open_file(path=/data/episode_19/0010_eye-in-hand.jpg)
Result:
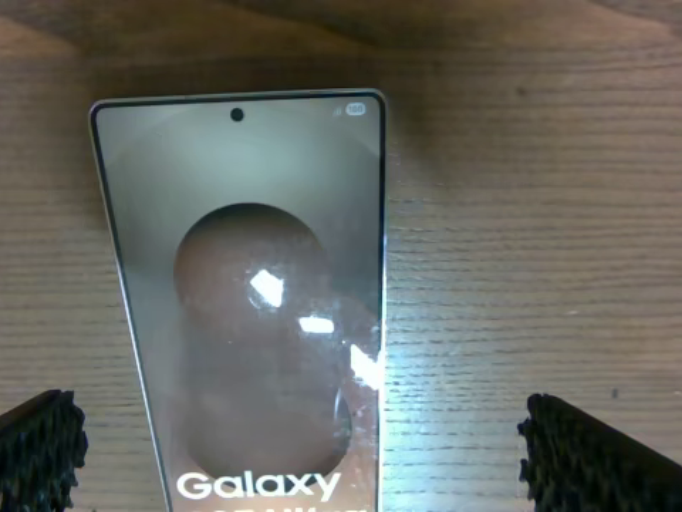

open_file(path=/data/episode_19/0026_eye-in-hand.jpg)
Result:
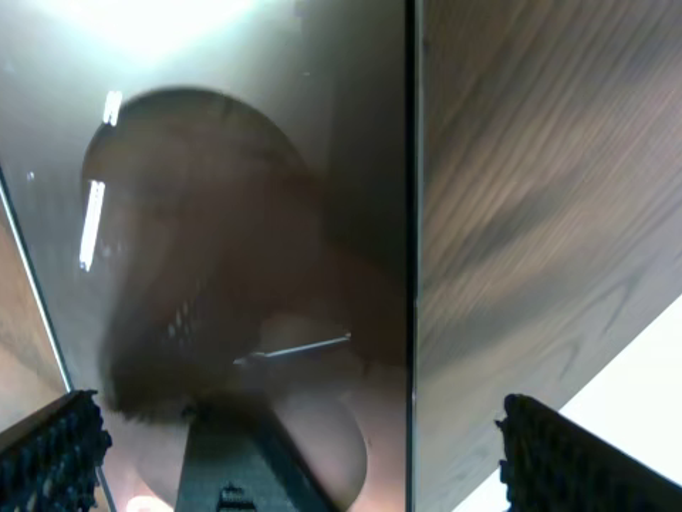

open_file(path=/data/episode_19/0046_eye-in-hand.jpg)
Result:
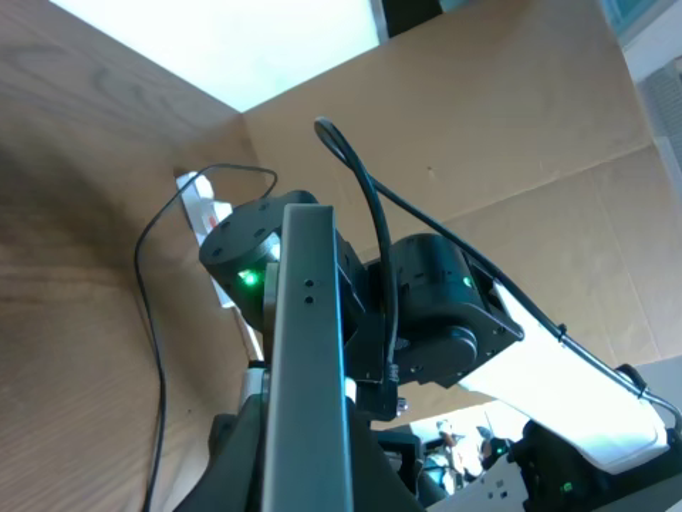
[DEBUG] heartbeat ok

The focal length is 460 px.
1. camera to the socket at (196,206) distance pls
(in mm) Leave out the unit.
659
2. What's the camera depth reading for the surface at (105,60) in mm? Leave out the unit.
591
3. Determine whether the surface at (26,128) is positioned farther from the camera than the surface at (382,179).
No.
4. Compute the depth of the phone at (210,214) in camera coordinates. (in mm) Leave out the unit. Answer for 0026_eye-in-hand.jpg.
214
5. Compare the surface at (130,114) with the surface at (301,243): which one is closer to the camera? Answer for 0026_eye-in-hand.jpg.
surface at (130,114)
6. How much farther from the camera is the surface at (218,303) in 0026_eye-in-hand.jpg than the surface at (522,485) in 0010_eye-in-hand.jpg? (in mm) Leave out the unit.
71
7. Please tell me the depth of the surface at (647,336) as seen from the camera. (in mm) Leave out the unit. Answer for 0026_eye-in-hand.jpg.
504
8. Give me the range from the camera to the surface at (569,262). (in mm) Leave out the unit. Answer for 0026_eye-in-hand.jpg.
351
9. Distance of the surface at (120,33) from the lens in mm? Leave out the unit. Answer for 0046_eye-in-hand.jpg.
633
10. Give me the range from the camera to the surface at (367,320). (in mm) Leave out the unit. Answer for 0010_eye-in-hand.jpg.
140
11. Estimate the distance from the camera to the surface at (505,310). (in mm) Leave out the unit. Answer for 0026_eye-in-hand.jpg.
372
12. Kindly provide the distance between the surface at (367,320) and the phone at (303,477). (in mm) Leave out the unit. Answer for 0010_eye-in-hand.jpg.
64
